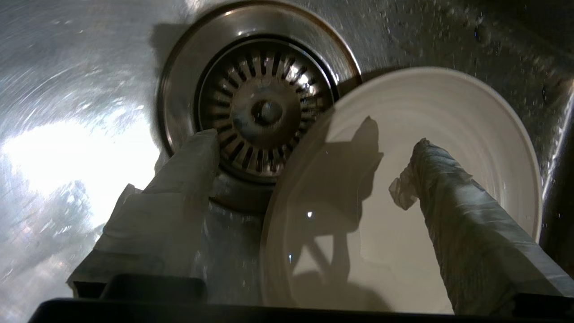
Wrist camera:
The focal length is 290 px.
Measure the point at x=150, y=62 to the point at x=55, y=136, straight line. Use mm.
70 millimetres
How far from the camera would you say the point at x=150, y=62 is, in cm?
18.0 centimetres
